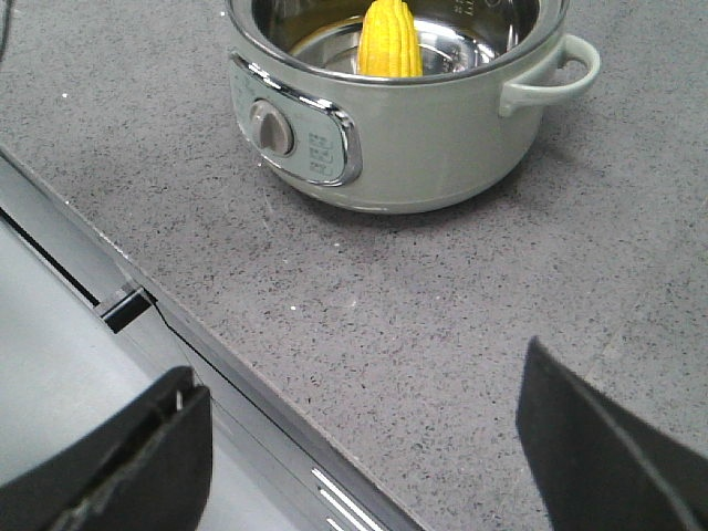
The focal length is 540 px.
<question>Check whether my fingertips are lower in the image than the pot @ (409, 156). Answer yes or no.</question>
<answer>yes</answer>
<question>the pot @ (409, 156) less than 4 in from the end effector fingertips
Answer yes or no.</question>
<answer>no</answer>
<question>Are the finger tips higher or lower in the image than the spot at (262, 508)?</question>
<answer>higher</answer>
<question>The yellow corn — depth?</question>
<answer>~16.1 in</answer>
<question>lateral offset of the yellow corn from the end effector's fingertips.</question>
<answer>0.9 in right</answer>
